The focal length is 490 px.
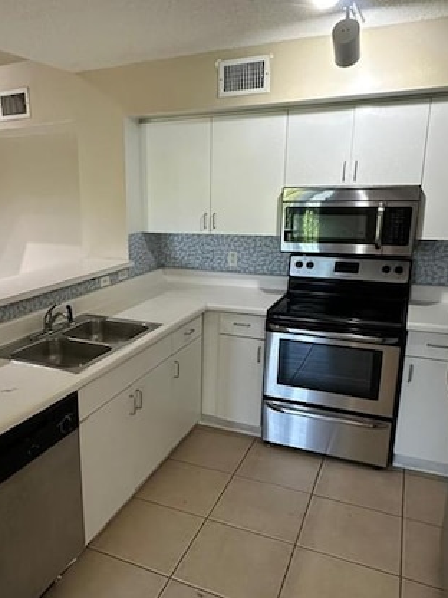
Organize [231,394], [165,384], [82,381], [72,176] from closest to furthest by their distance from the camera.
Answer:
[82,381]
[165,384]
[231,394]
[72,176]

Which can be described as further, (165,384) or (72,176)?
(72,176)

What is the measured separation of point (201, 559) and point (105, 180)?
237 cm

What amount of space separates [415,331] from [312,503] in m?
1.08

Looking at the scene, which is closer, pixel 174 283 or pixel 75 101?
pixel 75 101

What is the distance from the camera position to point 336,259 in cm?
313

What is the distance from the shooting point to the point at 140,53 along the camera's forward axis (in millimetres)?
2879

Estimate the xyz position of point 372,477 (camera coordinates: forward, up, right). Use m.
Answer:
(2.98, -1.04, 0.82)

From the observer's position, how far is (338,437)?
305 centimetres

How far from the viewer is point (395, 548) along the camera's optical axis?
244cm

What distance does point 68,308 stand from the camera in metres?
2.70

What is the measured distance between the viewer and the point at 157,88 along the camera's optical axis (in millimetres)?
3068

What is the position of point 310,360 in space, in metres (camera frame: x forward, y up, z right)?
(2.99, -0.37, 0.48)

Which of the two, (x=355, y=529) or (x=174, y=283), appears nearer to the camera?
(x=355, y=529)

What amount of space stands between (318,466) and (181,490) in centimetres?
88

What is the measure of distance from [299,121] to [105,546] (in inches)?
101

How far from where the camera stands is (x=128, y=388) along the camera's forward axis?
2370 mm

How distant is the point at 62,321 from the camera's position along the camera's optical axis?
2.67 m

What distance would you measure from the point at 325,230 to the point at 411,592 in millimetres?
1869

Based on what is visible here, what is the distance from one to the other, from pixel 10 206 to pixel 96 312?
1.98 meters

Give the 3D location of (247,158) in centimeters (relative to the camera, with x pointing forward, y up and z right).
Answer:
(319, 88, 12)

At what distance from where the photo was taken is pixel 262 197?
3210mm

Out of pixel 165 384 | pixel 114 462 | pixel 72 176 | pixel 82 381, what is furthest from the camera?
pixel 72 176
